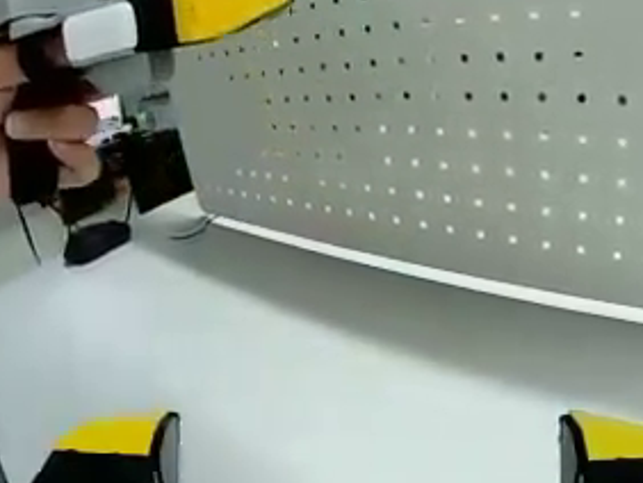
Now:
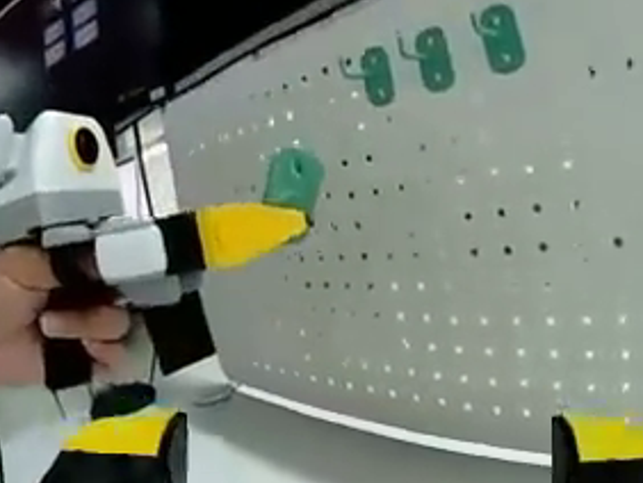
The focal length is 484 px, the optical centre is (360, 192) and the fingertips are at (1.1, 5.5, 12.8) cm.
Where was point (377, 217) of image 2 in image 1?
[362, 24]
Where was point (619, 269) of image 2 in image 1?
[618, 88]
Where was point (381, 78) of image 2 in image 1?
out of view
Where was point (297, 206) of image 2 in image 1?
out of view
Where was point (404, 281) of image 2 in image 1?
[389, 91]
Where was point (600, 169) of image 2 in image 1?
out of view
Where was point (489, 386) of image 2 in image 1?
[474, 207]
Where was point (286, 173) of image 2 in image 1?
out of view
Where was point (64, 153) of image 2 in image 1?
out of view
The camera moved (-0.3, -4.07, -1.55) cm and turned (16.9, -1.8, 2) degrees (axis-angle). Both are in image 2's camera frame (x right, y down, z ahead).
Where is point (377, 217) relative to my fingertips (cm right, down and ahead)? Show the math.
Match in image 1: (362, 24)
Lens distortion: too large to triangulate
Depth ≈ 38.4 cm
Right of the camera = (x - centre x) * depth / focal length = (377 - 360) * 38.4 / 484 = 1.3 cm
Down from the camera = (y - centre y) * depth / focal length = (217 - 192) * 38.4 / 484 = 2.0 cm
From the fingertips = (right, down, depth) - fingertips = (1.3, 2.0, 38.4) - (1.1, 5.5, 12.8) = (0.2, -3.5, 25.6) cm
Would the fingertips close on that exact spot? no
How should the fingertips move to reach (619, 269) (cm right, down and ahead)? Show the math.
Match in image 1: (618, 88)
Lens distortion: too large to triangulate
Depth ≈ 26.8 cm
Right of the camera ≈ 16.1 cm
Down from the camera ≈ 4.8 cm
From the fingertips = (right, down, depth) - fingertips = (16.1, 4.8, 26.8) - (1.1, 5.5, 12.8) = (15.0, -0.7, 14.0) cm
Would the fingertips close on that exact spot? no
